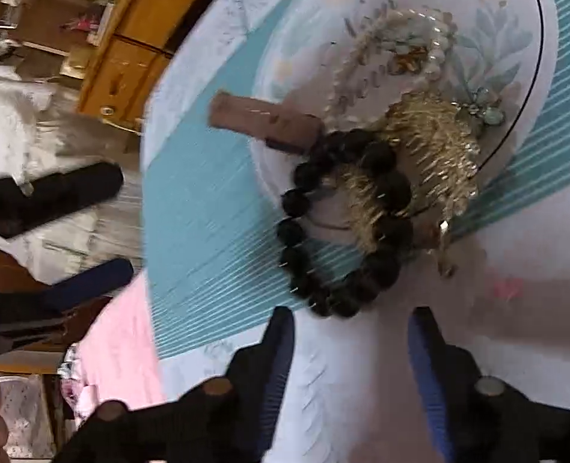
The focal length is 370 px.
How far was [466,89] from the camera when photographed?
0.430 ft

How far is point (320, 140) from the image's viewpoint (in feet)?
0.595

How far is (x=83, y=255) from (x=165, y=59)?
121.4cm

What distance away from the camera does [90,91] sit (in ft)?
3.158

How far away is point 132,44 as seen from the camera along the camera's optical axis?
859 mm

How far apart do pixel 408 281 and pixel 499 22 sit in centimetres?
12.1

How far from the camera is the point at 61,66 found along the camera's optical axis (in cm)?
107.5

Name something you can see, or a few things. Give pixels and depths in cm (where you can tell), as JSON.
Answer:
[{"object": "gold chain", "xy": [434, 149]}, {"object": "black bead bracelet", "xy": [343, 220]}, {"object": "brown clip", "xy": [265, 122], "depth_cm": 16.9}]

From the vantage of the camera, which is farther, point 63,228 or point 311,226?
point 63,228

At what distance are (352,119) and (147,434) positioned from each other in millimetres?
165

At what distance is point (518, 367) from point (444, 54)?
0.136m

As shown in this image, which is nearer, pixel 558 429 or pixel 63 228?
pixel 558 429

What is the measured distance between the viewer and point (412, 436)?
0.135 metres

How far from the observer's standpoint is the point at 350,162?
0.157 meters

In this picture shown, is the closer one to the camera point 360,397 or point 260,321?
point 360,397

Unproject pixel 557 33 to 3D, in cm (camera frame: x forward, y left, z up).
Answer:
(9.9, -10.3, 7.9)

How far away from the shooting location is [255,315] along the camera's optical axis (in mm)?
226

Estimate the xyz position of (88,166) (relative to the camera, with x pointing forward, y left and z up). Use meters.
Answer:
(0.126, 0.077, 0.024)
